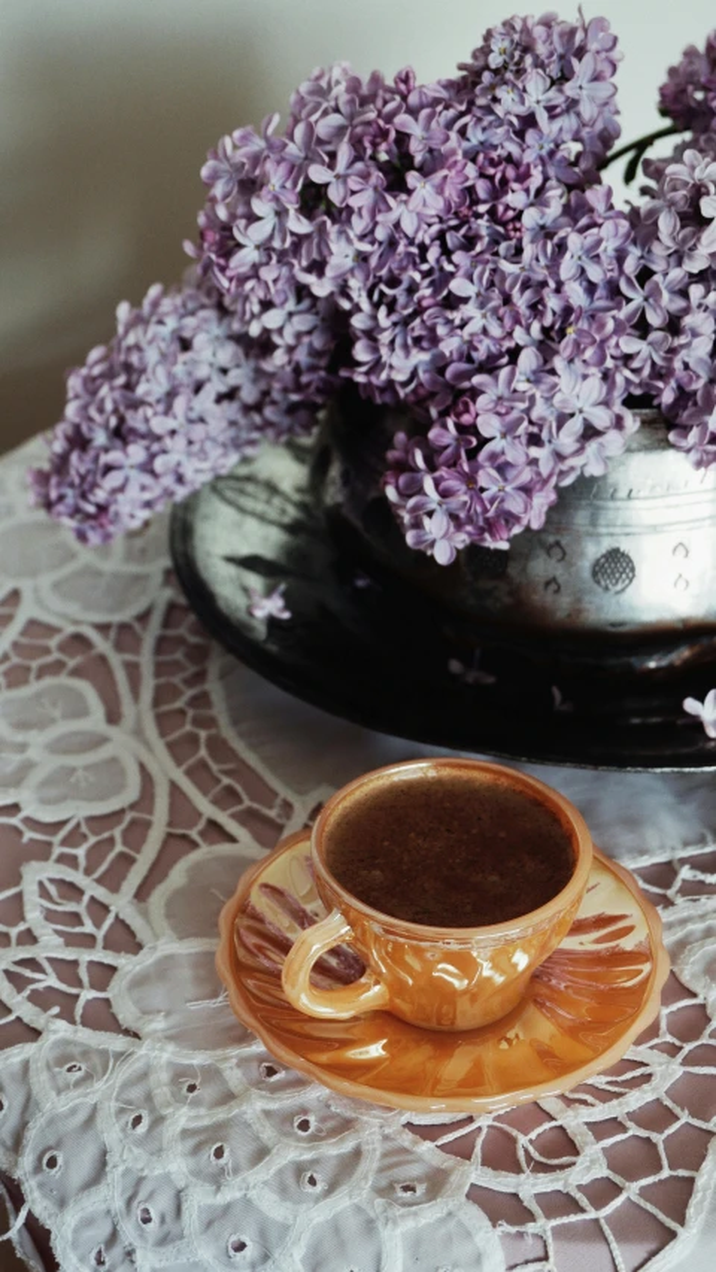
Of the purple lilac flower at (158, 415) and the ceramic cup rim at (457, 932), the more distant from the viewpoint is the purple lilac flower.
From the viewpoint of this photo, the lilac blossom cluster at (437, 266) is 61.2 centimeters away.
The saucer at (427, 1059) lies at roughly 54.9 centimeters from the camera.
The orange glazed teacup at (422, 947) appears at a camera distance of 52.7 centimeters.
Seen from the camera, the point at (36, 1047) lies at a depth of 57.0 centimeters.
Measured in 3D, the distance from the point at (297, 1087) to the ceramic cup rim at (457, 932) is 7.5 centimeters.
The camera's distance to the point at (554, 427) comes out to 60.2 centimeters.
